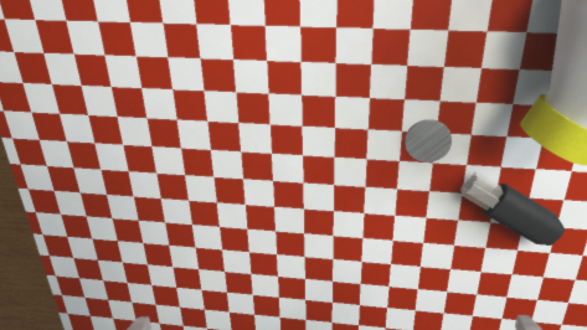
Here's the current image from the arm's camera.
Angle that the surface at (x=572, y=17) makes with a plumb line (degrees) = 12
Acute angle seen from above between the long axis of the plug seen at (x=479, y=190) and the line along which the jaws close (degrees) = 31
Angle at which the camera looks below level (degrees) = 60
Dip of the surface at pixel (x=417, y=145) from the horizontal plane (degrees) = 0
